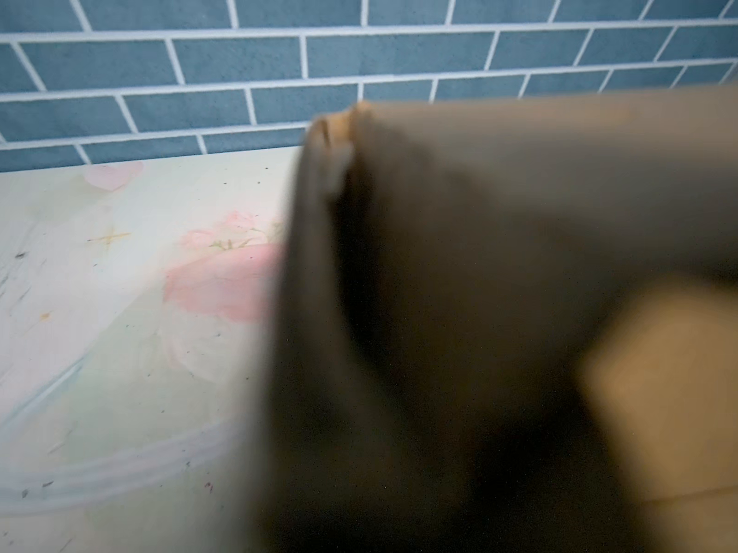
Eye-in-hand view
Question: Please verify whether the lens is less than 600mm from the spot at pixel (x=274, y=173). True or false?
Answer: true

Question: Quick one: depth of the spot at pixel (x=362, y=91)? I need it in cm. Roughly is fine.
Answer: 38cm

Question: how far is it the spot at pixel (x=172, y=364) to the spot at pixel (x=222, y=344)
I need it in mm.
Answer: 30mm

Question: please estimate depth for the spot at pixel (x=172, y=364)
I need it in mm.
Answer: 180mm

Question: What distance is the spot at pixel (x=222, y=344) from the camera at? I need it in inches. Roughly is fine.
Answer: 8in

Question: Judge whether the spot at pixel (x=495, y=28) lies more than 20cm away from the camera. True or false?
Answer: true

